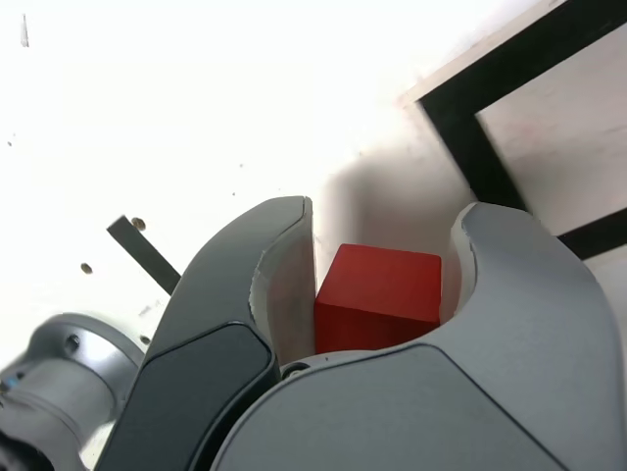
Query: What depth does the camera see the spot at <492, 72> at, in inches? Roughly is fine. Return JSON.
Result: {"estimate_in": 6}
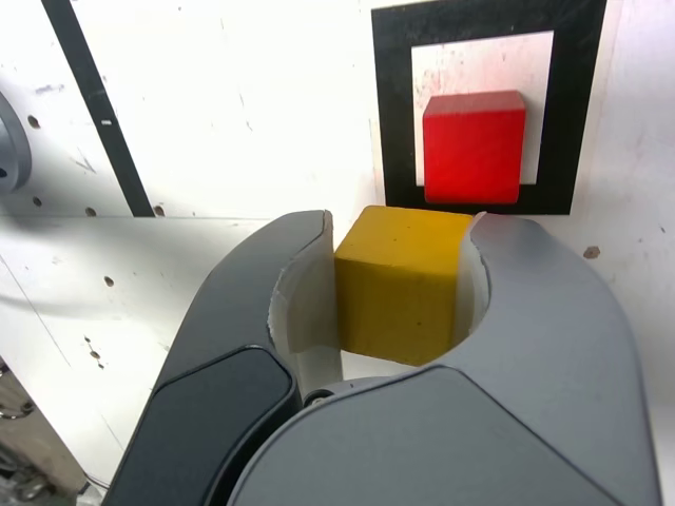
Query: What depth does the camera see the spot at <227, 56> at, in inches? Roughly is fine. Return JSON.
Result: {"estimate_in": 9}
